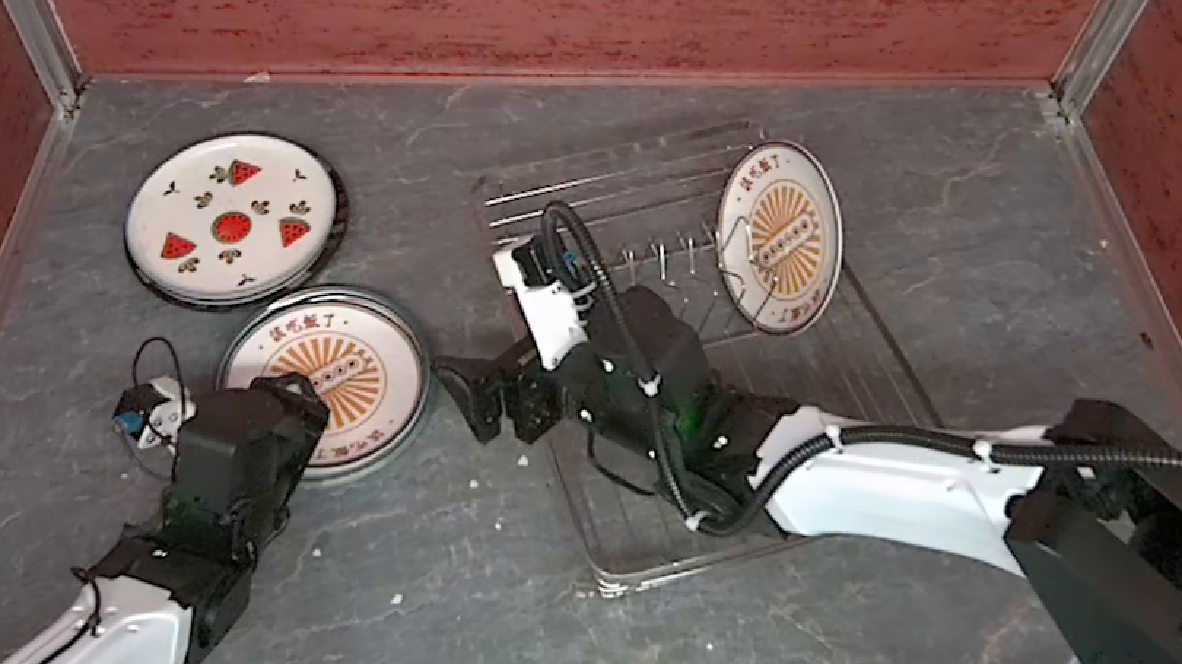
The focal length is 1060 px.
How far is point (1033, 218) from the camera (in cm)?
113.5
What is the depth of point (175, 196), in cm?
110.0
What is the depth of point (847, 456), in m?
0.593
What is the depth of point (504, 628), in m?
0.852
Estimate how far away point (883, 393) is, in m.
0.912
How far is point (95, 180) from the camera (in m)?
1.163
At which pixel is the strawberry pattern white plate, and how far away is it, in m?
(221, 216), 1.079 m
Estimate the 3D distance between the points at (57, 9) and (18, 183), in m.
0.204
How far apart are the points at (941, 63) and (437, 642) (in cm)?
88.2
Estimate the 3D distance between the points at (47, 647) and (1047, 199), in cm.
104.7
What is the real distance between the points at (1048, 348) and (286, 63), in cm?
88.7
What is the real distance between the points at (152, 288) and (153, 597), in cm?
46.4
